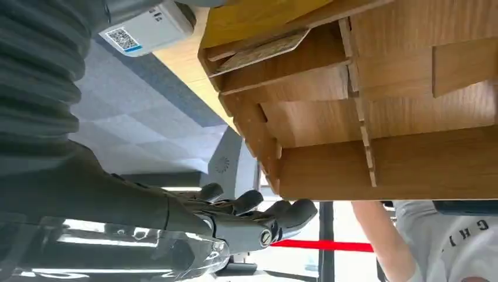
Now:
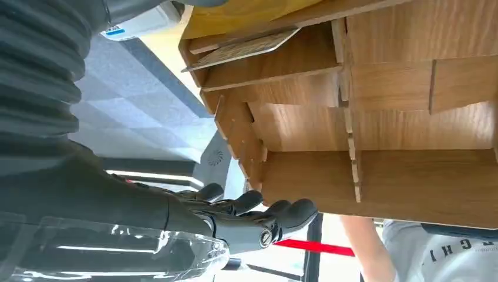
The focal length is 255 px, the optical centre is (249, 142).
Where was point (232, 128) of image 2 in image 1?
[249, 128]
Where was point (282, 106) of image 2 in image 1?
[294, 103]
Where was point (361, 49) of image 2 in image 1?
[366, 43]
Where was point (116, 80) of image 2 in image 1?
[118, 97]
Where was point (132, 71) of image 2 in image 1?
[133, 87]
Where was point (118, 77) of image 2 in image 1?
[120, 95]
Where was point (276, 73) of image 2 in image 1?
[290, 72]
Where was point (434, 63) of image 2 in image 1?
[433, 50]
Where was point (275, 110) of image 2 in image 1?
[287, 108]
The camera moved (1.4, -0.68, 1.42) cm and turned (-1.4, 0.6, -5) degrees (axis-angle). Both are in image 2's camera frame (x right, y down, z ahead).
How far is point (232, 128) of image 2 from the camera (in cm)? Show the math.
Same point in image 1: (249, 128)
Lens distortion: small
With the camera's turn undone = (249, 128) rotated by (1.4, -0.6, 5) degrees = (248, 122)
Parallax in x = 248 - 232 = 16 px
Pixels from centre = 248 - 249 = -1 px
Depth = (focal length * move right - pixels from centre * move ahead) / parallax = (255 * 1.4 - (-1) * 1.42) / 16 = (357 - (-1.42)) / 16 = 358.42 / 16 = 22.4 cm
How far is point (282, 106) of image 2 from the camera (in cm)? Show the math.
Same point in image 1: (294, 103)
Lens distortion: small
With the camera's turn undone = (294, 103) rotated by (1.4, -0.6, 5) degrees = (295, 101)
Parallax in x = 295 - 282 = 13 px
Pixels from centre = 295 - 249 = 46 px
Depth = (focal length * move right - pixels from centre * move ahead) / parallax = (255 * 1.4 - 46 * 1.42) / 13 = (357 - 65.32) / 13 = 291.68 / 13 = 22.4 cm
